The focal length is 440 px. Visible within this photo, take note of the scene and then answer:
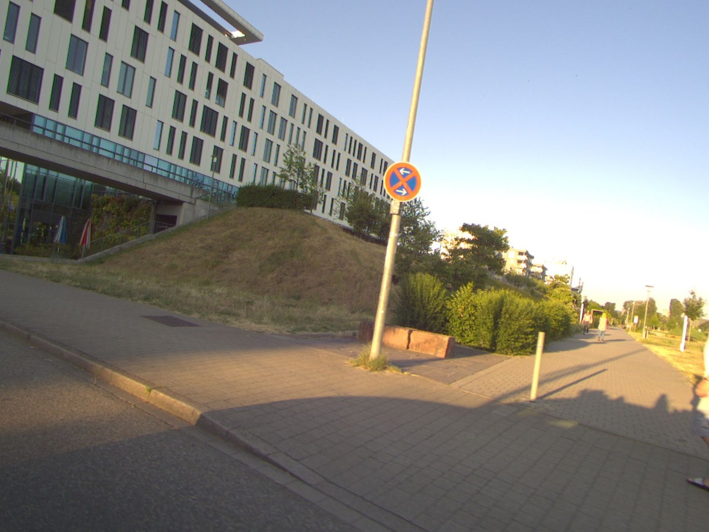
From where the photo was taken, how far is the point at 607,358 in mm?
13144

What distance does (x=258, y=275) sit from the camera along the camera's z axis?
21.5 meters

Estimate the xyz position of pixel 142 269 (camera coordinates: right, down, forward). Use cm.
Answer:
(-1076, 18, 2301)

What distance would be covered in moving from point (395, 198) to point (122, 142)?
41135 millimetres

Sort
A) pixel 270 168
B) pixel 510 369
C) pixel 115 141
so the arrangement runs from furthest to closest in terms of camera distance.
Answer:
pixel 270 168 > pixel 115 141 > pixel 510 369

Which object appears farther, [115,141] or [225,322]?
[115,141]

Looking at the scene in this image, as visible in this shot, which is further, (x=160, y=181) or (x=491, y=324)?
(x=160, y=181)

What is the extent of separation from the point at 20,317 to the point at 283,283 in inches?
523

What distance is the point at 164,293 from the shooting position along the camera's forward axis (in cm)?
1274

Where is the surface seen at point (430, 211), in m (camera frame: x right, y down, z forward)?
(9.43, -6.44, 53.30)

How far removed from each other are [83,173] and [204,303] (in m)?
21.2

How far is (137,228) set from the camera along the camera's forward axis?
116 ft

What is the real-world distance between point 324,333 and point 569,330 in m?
18.3

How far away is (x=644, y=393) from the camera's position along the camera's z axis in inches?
295

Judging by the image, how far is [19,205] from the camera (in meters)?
34.6

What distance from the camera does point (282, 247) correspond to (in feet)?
81.3

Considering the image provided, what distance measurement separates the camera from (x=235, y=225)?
28.7 metres

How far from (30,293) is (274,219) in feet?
63.6

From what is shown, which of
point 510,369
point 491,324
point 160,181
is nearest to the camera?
point 510,369

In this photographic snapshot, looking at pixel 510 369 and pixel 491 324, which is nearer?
pixel 510 369

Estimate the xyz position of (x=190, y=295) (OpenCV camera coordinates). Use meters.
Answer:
(-4.95, 0.87, 13.61)

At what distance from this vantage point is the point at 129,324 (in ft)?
25.5

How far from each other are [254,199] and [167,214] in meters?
7.13
